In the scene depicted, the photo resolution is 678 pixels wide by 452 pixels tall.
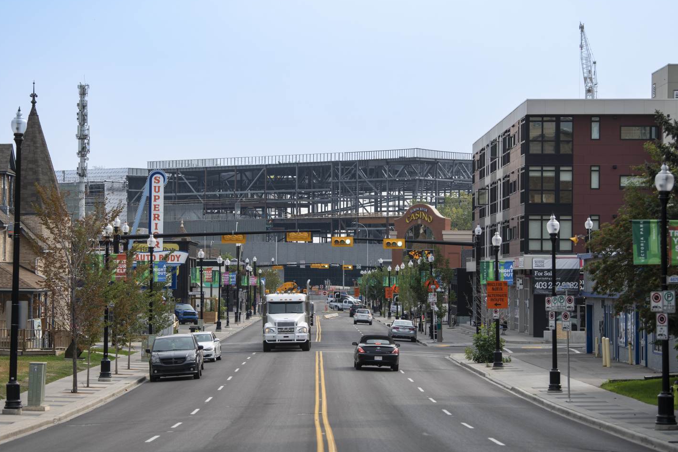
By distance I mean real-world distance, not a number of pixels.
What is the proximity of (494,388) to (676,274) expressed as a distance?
11346 mm

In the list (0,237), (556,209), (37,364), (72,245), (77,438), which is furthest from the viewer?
(556,209)

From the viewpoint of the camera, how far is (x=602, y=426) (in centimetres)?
2555

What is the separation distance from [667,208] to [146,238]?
37018mm

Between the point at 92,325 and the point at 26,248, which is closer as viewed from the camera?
the point at 92,325

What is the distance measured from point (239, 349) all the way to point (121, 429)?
36386 mm

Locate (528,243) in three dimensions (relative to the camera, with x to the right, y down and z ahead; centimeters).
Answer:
(1539, 143, 7606)

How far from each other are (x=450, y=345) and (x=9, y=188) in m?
32.0

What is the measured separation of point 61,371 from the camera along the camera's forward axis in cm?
4133

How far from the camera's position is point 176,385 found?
38.0 metres

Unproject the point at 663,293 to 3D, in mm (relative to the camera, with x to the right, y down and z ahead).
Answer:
(8325, 1741, 24044)

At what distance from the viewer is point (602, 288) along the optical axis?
3344cm

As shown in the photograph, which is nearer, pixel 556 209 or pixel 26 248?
pixel 26 248

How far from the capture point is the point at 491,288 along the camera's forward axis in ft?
155

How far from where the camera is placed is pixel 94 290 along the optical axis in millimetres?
33358

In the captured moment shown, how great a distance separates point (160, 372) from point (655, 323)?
2062cm

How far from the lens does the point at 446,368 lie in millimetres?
47508

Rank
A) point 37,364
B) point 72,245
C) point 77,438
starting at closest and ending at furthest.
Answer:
1. point 77,438
2. point 37,364
3. point 72,245

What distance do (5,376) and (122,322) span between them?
6018 mm

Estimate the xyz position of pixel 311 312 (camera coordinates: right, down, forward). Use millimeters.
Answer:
(-1944, 6183, 66332)

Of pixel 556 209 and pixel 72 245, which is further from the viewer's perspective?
pixel 556 209

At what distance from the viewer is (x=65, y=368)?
42705mm

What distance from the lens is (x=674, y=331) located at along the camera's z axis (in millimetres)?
27261
